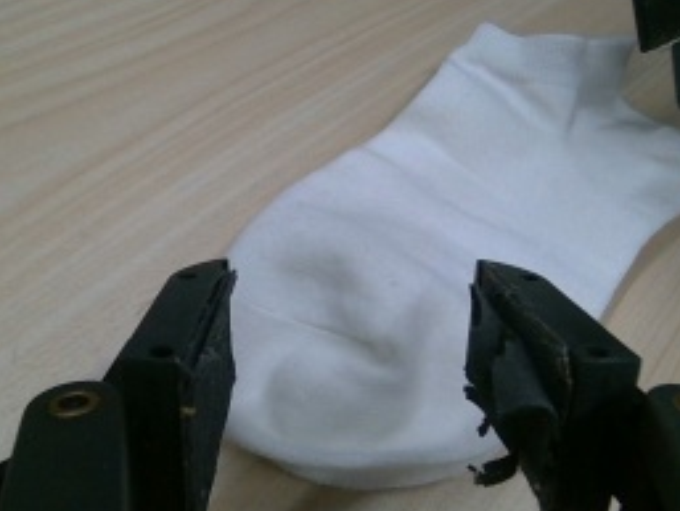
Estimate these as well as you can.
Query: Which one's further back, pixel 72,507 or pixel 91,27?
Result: pixel 91,27
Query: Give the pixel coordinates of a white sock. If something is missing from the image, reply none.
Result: 459,250
